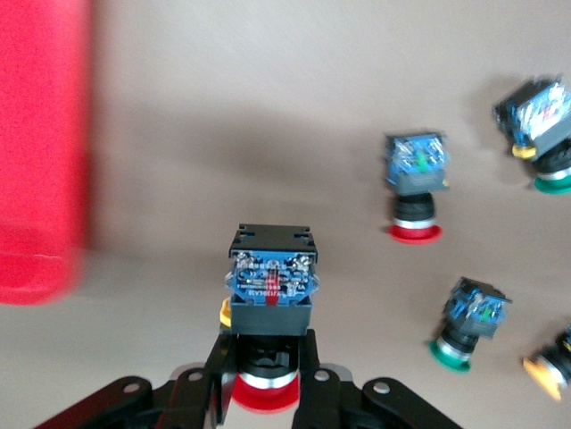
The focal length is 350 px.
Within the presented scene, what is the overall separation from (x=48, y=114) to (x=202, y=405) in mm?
218

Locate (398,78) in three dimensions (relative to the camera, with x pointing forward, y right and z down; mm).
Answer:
(238, 76, -97)

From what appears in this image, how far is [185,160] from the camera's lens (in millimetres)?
246

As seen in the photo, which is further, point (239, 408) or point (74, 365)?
point (239, 408)

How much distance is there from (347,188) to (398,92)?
0.076 meters

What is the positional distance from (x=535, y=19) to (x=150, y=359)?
1.307ft

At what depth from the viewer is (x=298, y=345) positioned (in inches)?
6.13

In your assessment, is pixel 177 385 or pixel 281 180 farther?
pixel 281 180

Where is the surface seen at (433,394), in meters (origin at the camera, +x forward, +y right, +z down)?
(0.359, 0.152, 0.184)

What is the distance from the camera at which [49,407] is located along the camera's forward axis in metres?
0.320

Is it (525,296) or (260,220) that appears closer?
(260,220)

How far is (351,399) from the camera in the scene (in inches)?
4.40

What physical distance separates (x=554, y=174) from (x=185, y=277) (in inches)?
11.35

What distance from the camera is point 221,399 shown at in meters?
0.126

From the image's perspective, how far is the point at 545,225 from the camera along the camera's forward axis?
293 millimetres

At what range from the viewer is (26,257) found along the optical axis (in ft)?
0.842

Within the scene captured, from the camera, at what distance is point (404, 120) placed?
0.249 meters
